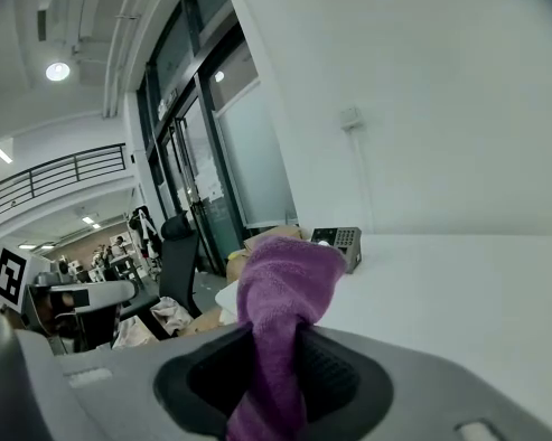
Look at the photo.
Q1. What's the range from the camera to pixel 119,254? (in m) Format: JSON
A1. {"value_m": 2.726}

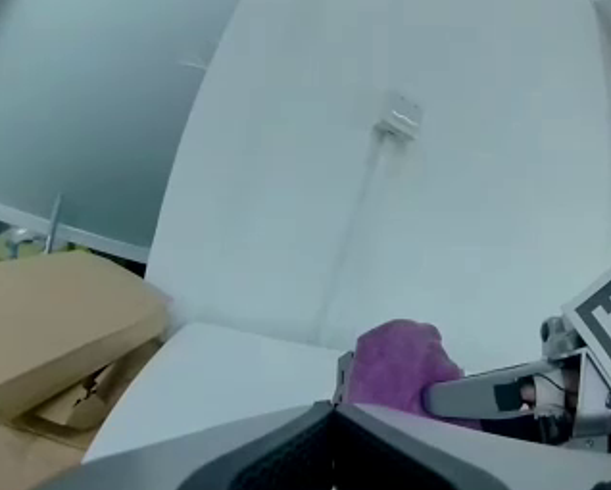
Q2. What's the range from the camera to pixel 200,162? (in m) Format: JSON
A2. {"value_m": 0.466}

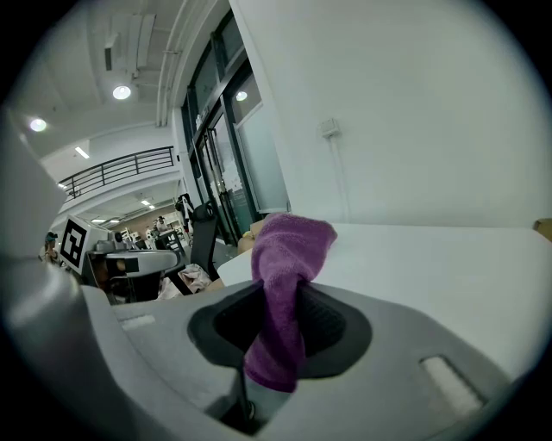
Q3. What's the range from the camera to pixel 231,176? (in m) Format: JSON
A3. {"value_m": 1.941}

